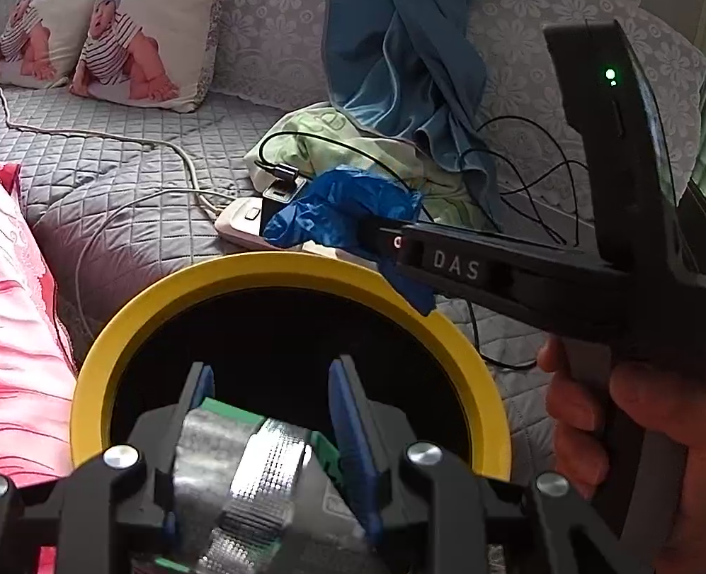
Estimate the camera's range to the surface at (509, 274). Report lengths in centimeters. 12.7 centimeters
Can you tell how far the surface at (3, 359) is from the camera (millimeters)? 214 millimeters
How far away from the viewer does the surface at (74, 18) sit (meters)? 0.800 meters
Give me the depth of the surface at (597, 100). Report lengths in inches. 4.4 inches
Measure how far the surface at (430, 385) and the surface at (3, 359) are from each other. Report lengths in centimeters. 30.6 centimeters
